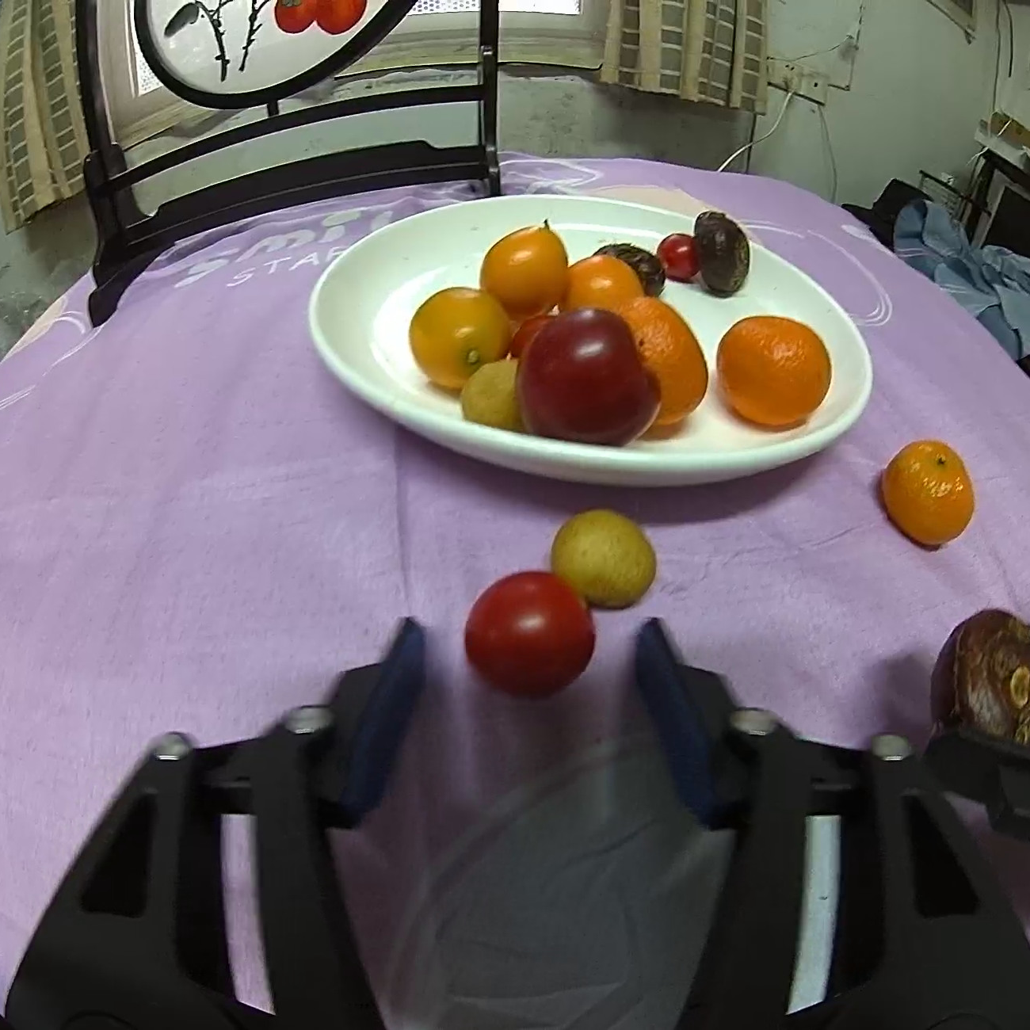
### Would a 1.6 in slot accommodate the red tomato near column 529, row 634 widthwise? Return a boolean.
true

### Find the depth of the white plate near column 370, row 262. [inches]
8.6

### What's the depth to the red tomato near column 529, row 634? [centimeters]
10.1

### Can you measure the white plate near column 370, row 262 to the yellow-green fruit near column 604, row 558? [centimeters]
19.6

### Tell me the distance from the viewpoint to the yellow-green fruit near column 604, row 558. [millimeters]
119

